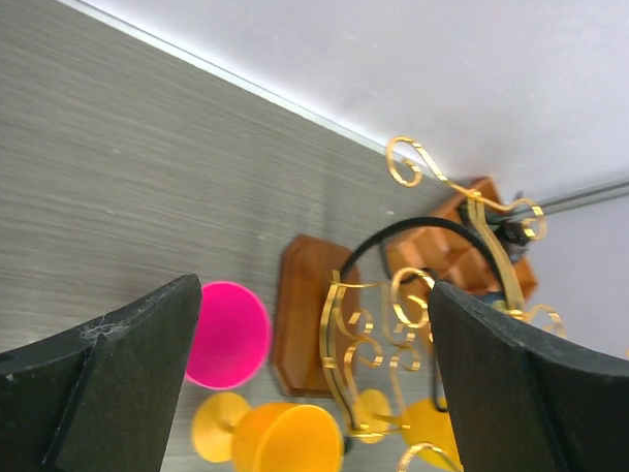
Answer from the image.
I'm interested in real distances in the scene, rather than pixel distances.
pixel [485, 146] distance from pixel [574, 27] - 266 millimetres
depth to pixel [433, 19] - 480 millimetres
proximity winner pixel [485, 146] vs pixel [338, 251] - pixel [338, 251]
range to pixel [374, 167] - 707 millimetres
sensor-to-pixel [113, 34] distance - 487 millimetres
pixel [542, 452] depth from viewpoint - 74 millimetres
